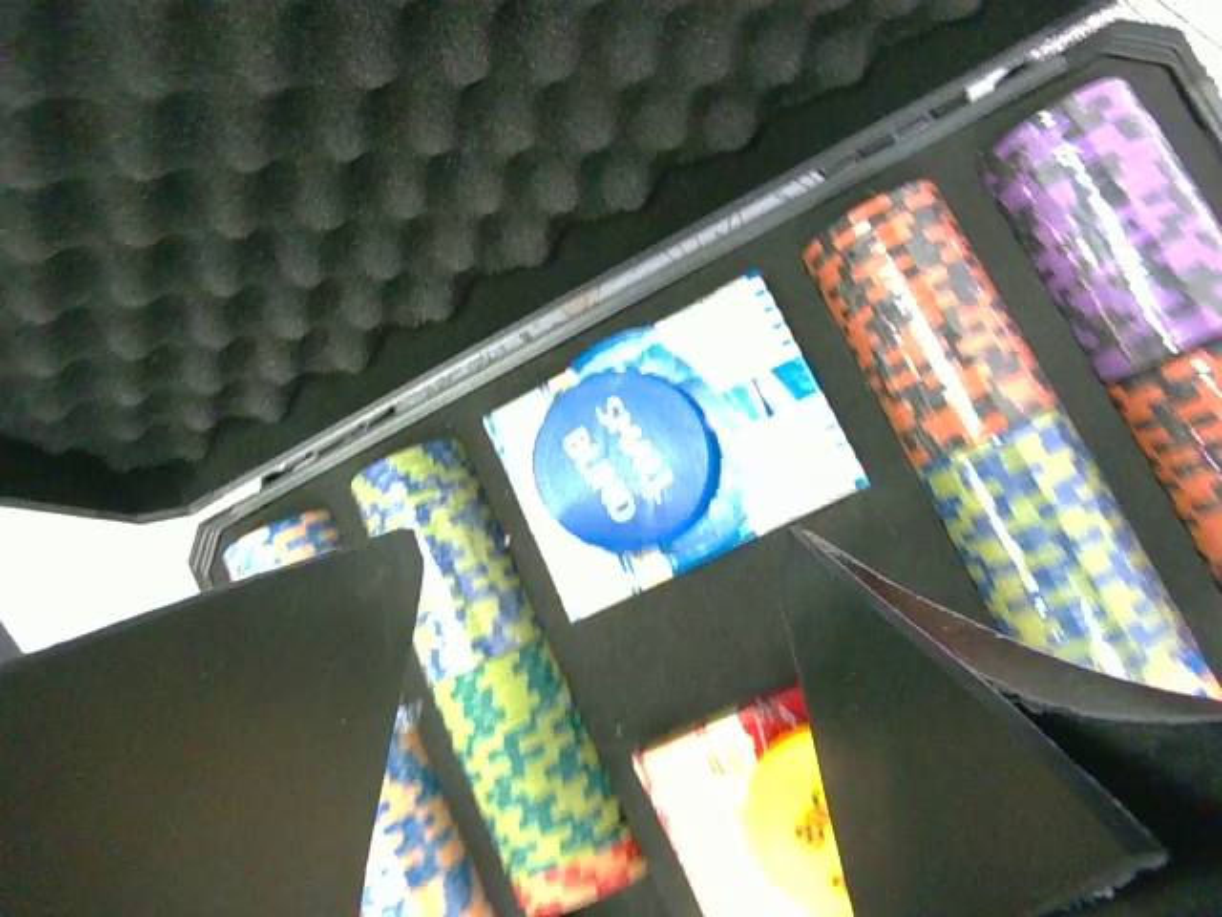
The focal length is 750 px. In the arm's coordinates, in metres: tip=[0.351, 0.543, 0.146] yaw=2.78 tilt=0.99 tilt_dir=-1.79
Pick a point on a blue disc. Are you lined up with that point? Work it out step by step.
Blue disc: at (625, 447)
Where the gripper would land if lowered vertically: (637, 544)
Gap right in the picture ≈ -0.003 m
Gap up in the picture ≈ 0.026 m
Picture right, in the arm's axes = (cos(yaw), sin(yaw)) = (cos(2.78), sin(2.78)) = (-0.935, 0.354)
Picture up, in the arm's axes = (-sin(yaw), cos(yaw)) = (-0.354, -0.935)
Move = gap right × picture right + gap up × picture up = -0.003 × (-0.935, 0.354) + 0.026 × (-0.354, -0.935) = (-0.006, -0.025) m
Target = tip + move = (0.351, 0.543) + (-0.006, -0.025) = (0.345, 0.518) m
Distance to move = √((-0.006)² + (-0.025)²) = 0.026 m
Lined up (within 0.02 m)? 0.026 ≥ 0.02, so no
